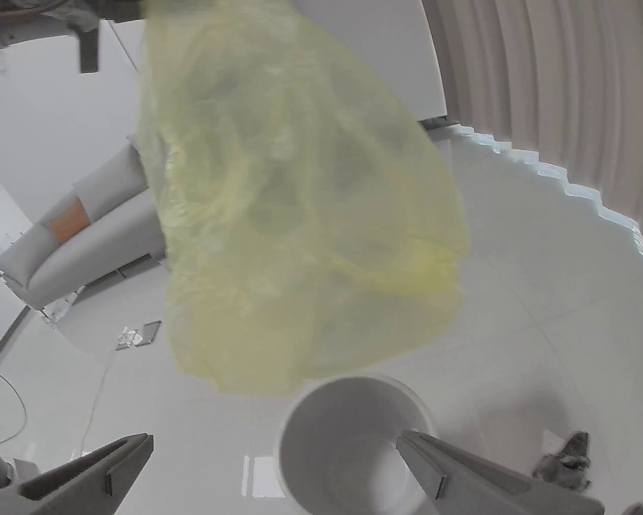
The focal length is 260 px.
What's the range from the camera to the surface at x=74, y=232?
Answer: It's 1721 mm away.
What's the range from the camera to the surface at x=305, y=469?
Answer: It's 363 mm away.
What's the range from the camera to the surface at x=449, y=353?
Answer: It's 609 mm away.
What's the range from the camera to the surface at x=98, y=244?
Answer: It's 1362 mm away.
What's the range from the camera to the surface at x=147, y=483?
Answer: It's 458 mm away.
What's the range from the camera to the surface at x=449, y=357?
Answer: It's 601 mm away.
